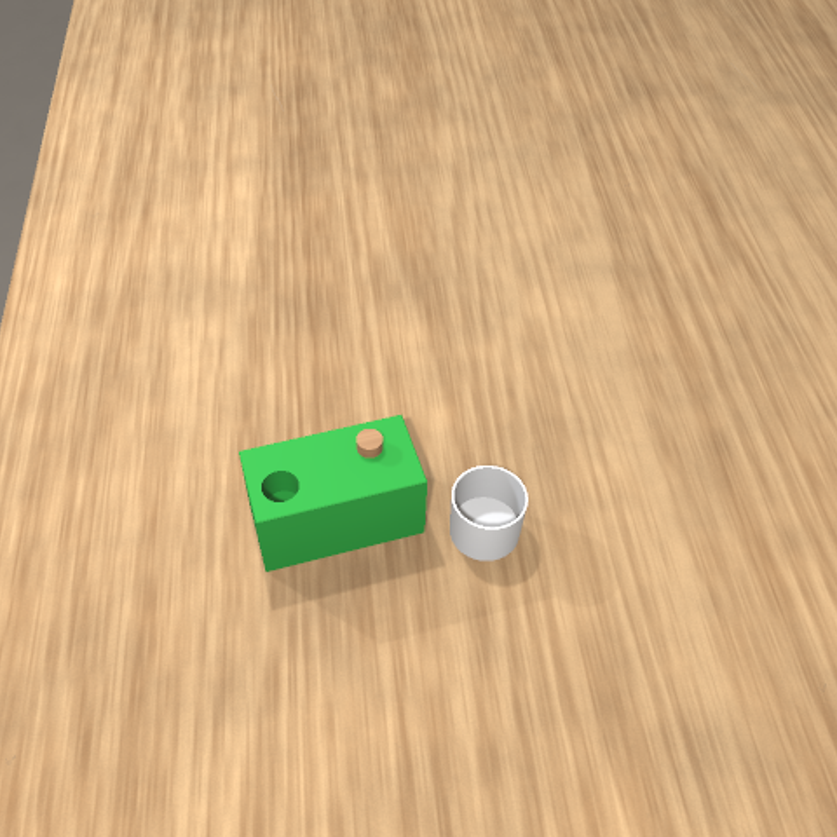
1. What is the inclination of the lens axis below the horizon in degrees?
52
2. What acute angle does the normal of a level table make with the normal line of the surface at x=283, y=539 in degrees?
90
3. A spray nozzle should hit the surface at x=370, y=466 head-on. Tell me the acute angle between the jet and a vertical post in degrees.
1
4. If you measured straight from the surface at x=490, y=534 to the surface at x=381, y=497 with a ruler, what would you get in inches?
2
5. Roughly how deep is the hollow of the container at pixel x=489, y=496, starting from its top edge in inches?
1
